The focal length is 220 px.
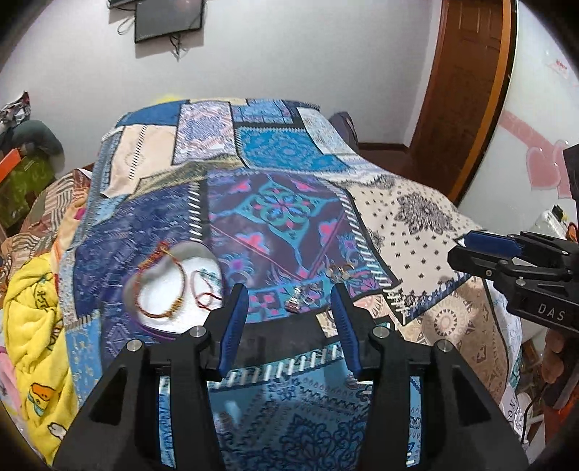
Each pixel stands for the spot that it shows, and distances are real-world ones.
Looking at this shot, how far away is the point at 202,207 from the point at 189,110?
52.9 cm

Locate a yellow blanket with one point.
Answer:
(32, 326)

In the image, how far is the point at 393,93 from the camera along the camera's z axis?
4.920ft

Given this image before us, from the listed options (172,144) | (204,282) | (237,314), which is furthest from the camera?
(172,144)

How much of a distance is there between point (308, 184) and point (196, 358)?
11.87 inches

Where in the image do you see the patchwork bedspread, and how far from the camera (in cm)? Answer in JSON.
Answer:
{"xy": [274, 214], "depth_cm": 26.6}

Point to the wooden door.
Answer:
(463, 90)

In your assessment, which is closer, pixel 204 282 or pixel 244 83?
pixel 204 282

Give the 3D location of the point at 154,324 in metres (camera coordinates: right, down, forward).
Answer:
(-0.110, 0.074, 0.145)

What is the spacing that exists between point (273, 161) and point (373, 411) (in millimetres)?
501

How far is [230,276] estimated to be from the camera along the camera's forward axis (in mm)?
220

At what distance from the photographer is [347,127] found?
1419mm

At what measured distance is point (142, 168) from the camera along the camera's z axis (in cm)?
43.0

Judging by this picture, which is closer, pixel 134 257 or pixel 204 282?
pixel 204 282

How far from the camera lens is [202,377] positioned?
57mm

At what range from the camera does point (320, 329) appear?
19.0 centimetres

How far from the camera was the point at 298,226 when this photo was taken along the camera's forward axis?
26.4cm

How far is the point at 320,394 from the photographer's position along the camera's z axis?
0.143m

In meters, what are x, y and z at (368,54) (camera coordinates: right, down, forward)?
(0.583, -1.334, 1.187)

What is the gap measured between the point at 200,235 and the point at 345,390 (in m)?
0.218
